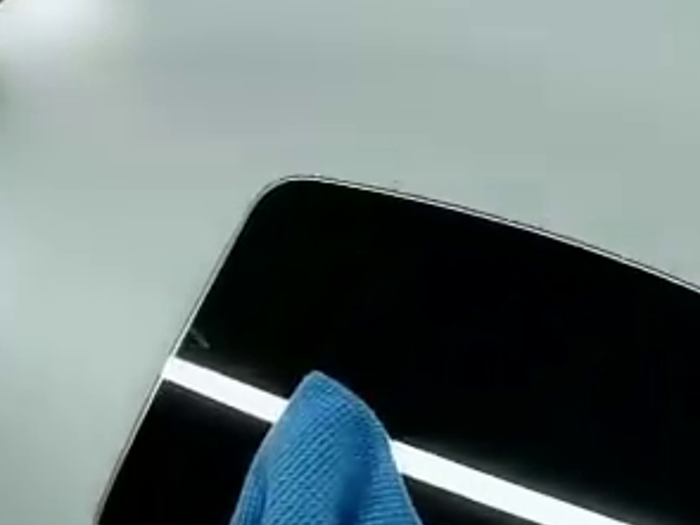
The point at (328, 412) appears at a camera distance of 11.2 centimeters.
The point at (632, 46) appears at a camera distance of 24.7 centimeters.
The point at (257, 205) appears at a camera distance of 19.3 centimeters.
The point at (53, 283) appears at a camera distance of 19.1 centimeters.
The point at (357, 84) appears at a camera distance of 23.3 centimeters.
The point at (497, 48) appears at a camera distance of 24.3 centimeters.
